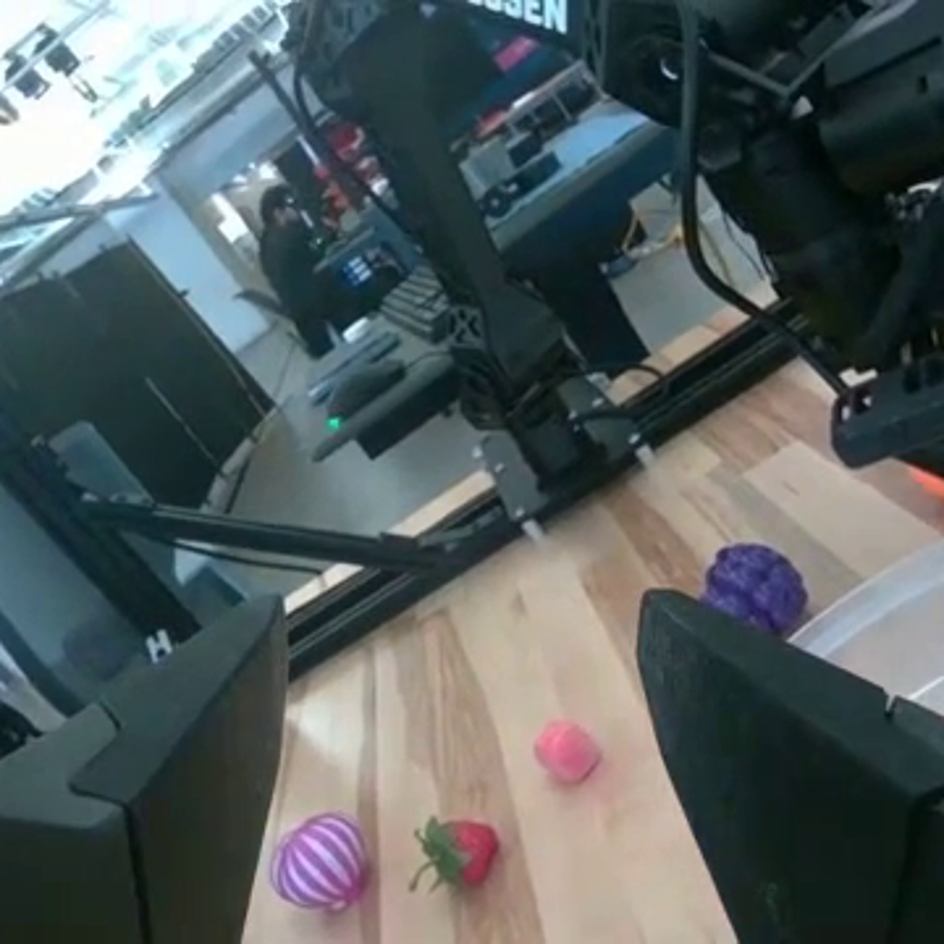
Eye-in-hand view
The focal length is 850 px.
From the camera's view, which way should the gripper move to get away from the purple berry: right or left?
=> Left
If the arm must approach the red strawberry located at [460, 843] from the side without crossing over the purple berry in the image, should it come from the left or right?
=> Left
